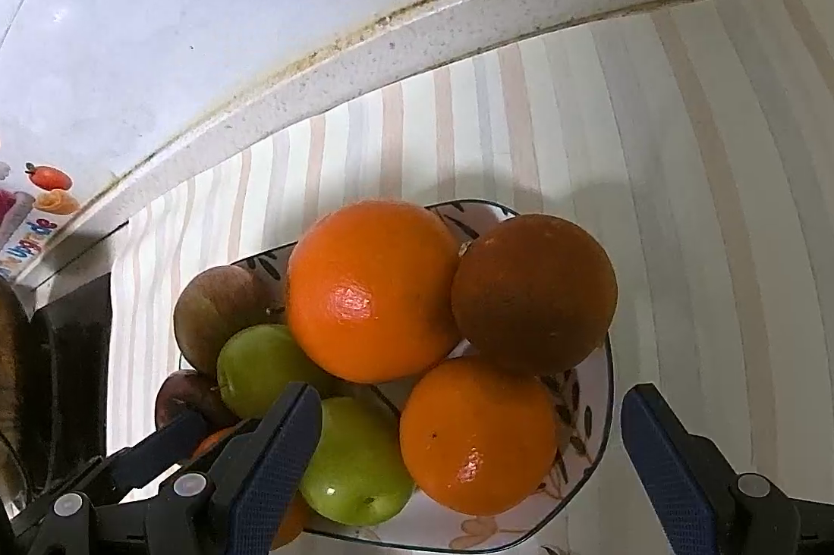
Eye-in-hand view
If x runs from the photo's left edge rightward, is the dark brownish orange @ (534, 293)'s x minus the green apple @ (356, 471)'s x negative? no
Which way in the image would the dark brownish orange @ (534, 293) need to slide to cover the green apple @ (356, 471), left or right? left
Suppose the picture is drawn on a screen starting at its bottom row. Which shows up first, the dark brownish orange @ (534, 293) or the green apple @ (356, 471)? the green apple
